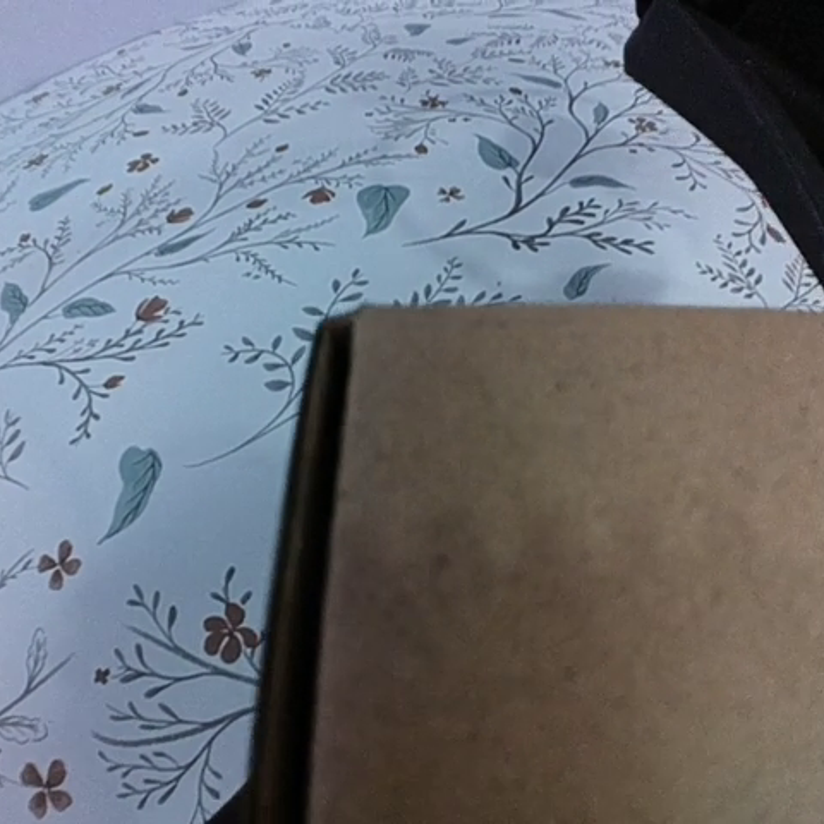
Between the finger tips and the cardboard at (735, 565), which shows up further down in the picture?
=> the finger tips
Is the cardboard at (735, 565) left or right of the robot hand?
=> right
